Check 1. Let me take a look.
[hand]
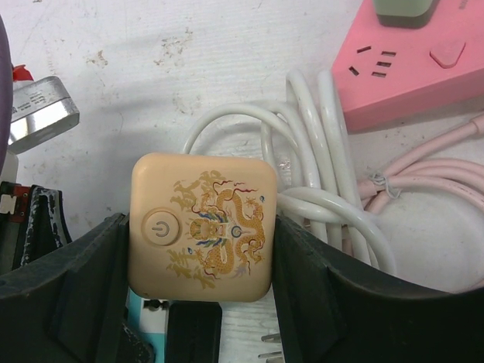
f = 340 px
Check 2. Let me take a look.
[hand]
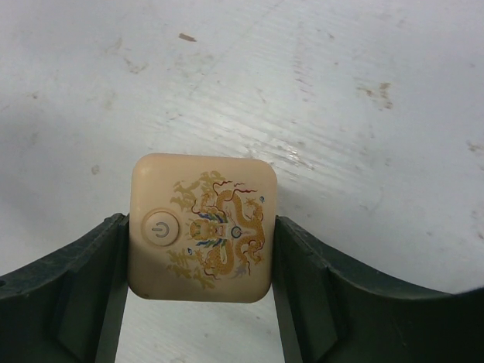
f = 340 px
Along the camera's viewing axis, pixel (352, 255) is 20.1 cm out.
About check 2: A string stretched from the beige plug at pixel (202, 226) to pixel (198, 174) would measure 1.9 cm.
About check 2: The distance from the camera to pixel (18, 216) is 23.6 cm.
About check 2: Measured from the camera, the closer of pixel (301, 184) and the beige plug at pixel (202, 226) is the beige plug at pixel (202, 226).
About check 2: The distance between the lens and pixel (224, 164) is 12.5 cm.
